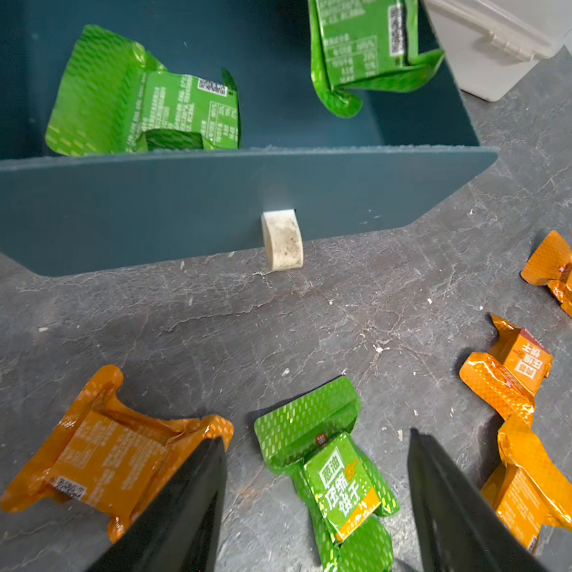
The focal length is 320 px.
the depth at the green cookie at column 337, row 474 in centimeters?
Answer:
18.0 cm.
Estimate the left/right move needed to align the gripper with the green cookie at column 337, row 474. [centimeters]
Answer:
Right by 1.4 cm.
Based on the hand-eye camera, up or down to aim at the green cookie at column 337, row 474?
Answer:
Down.
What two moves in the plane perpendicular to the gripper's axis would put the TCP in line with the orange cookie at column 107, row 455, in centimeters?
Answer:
Left by 9.8 cm; down by 5.3 cm.
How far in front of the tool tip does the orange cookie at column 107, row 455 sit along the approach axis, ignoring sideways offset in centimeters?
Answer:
3.8 cm.
